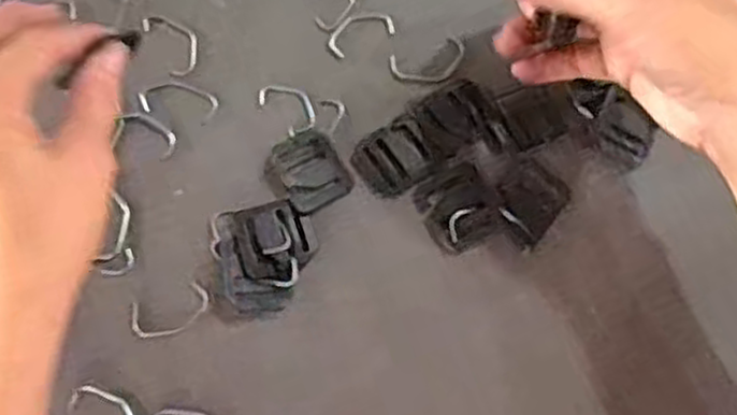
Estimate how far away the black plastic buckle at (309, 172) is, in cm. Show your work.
Opposite edges: (286, 138), (326, 207)
Real size ~ 3.7 cm
Size in pixels = sqrt((326 - 286)**2 + (207 - 138)**2) = 80 px
Focal length ~ 840 px
Distance = focal length * real size / size in pixels = 840 * 3.7 / 80 = 38.9 cm
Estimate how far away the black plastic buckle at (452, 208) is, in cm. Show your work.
Opposite edges: (442, 173), (481, 244)
Real size ~ 3.7 cm
Size in pixels = sqrt((481 - 442)**2 + (244 - 173)**2) = 81 px
Distance = focal length * real size / size in pixels = 840 * 3.7 / 81 = 38.4 cm
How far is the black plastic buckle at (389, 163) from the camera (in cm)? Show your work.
Opposite edges: (358, 174), (421, 133)
Real size ~ 3.5 cm
Size in pixels = sqrt((421 - 358)**2 + (174 - 133)**2) = 75 px
Distance = focal length * real size / size in pixels = 840 * 3.5 / 75 = 39.2 cm
